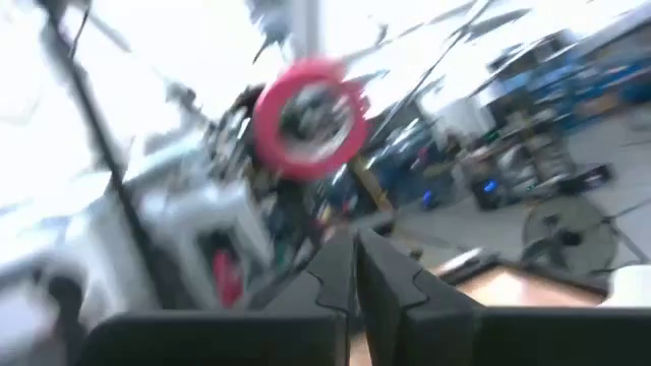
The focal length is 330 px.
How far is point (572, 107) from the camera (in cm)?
489.3
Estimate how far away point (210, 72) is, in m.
3.21
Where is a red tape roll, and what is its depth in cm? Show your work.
Pixel: (312, 71)
Endpoints: (265, 162), (353, 83)
Size in the image = sqrt((353 - 265)^2 + (162 - 83)^2) = 118 px
Physical size ≈ 12.6 cm
Distance = focal length * physical size / size in the image = 330 * 12.6 / 118 = 35.2 cm
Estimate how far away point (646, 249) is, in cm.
217.2
